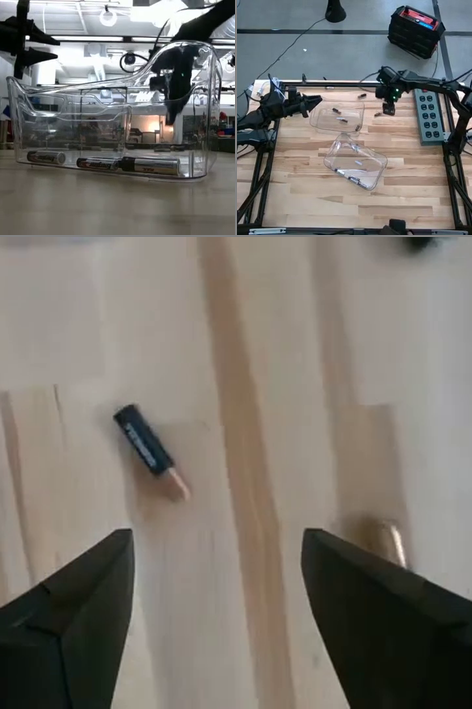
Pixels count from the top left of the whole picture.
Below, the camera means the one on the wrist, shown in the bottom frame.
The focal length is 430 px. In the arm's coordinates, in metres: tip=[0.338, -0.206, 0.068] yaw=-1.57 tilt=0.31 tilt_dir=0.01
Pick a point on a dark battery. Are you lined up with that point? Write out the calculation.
Dark battery: pixel (151, 452)
Where the gripper would land: (209, 508)
Gap right in the image ≈ -0.025 m
Gap up in the image ≈ 0.024 m
Image right, in the arm's axes = (cos(yaw), sin(yaw)) = (cos(-1.57), sin(-1.57)) = (0.001, -1.000)
Image up, in the arm's axes = (-sin(yaw), cos(yaw)) = (1.000, 0.001)
Move = gap right * image right + gap up * image up = -0.025 * (0.001, -1.000) + 0.024 * (1.000, 0.001) = (0.024, 0.025) m
Target = tip + move = (0.338, -0.206) + (0.024, 0.025) = (0.362, -0.181) m
Length of the move = sqrt(0.024^2 + 0.025^2) = 0.035 m
Lined up (within 0.02 m)? 0.035 >= 0.02, so no
